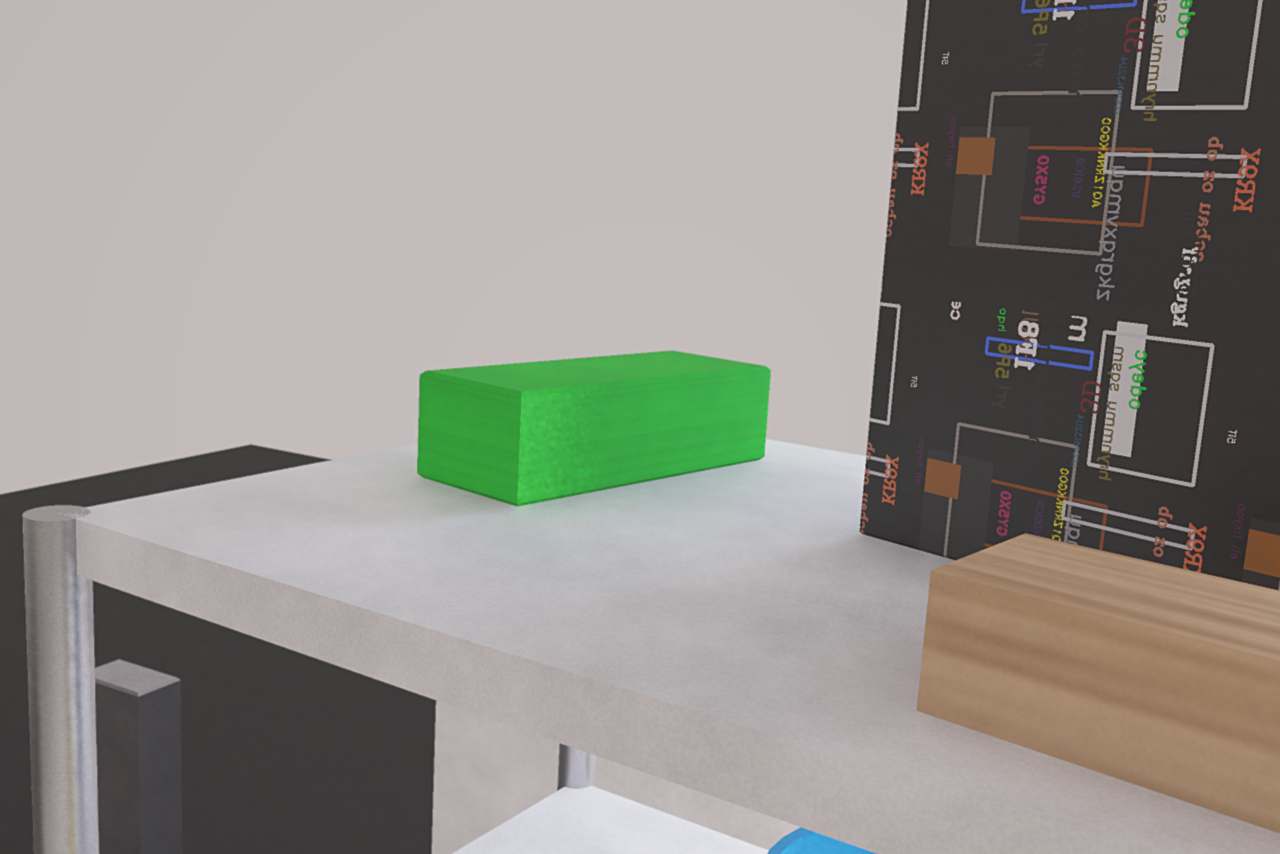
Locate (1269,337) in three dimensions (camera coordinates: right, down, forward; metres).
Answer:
(0.126, -0.018, 0.256)

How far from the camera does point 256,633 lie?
27.5cm

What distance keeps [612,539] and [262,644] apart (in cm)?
372.3

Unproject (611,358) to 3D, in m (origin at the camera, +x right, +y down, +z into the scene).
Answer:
(-0.009, -0.022, 0.410)

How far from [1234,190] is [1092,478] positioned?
68 millimetres

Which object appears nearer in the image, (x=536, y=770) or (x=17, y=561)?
(x=536, y=770)

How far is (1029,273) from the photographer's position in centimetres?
29.2

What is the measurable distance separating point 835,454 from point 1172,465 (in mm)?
171

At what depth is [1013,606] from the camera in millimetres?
206

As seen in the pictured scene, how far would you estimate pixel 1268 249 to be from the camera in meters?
0.255

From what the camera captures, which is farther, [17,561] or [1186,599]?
[17,561]

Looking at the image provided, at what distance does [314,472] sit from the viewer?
367 millimetres

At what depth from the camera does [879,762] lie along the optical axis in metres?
0.199

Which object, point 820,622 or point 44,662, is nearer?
point 820,622

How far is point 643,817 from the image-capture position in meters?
0.497

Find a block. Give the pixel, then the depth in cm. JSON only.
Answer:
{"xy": [588, 423], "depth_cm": 35.5}

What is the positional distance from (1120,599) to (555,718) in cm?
9.9

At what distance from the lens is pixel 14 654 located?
11.906ft
